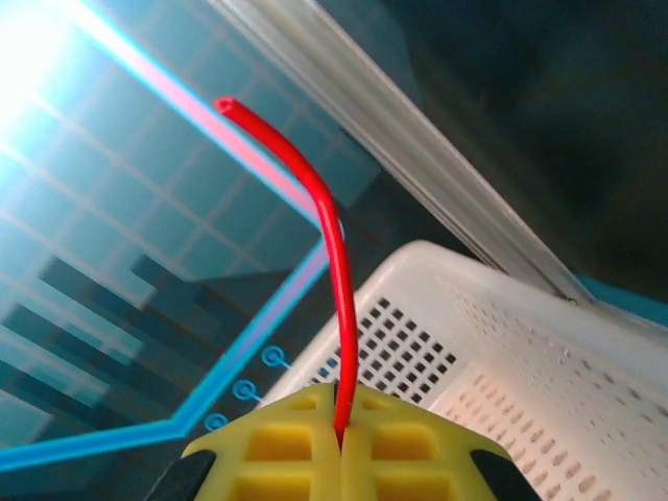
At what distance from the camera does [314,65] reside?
10.36 inches

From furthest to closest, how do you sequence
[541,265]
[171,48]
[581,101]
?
1. [541,265]
2. [171,48]
3. [581,101]

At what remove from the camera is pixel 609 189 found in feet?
0.646

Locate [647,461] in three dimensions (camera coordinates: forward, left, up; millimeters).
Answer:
(184, -142, -94)

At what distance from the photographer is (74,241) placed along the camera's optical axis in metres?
0.280

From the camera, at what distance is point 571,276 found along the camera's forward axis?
1.056 feet

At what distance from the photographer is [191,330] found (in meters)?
0.312

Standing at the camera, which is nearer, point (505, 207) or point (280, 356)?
point (505, 207)

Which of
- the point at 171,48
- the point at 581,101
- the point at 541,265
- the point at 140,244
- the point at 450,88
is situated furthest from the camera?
the point at 541,265

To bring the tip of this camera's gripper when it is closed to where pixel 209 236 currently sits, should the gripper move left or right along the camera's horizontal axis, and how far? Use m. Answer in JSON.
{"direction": "left", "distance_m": 0.093}

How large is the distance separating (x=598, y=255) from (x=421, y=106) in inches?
5.86

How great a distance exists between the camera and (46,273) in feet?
0.923

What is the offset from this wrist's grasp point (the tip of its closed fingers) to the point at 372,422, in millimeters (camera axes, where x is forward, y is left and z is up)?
(-21, -5, 5)

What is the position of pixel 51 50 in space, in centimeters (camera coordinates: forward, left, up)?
(25.1, 17.6, 12.7)

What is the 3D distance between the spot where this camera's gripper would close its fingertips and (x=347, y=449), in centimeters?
2.9

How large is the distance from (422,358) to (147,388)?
0.215m

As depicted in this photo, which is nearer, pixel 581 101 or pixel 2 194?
pixel 581 101

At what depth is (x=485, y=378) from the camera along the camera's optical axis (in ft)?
0.991

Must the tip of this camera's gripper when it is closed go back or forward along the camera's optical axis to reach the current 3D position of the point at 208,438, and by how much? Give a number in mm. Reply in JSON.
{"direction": "back", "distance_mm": 25}

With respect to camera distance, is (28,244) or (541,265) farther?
(541,265)

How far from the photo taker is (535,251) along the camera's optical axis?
313 mm

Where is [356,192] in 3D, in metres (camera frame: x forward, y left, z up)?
(0.313, -0.016, 0.047)

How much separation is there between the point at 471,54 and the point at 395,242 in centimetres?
16.2

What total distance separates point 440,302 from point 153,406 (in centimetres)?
23.7

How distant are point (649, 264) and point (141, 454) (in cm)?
38.0

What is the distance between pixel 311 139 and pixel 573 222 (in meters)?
0.182

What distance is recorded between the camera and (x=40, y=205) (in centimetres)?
27.0
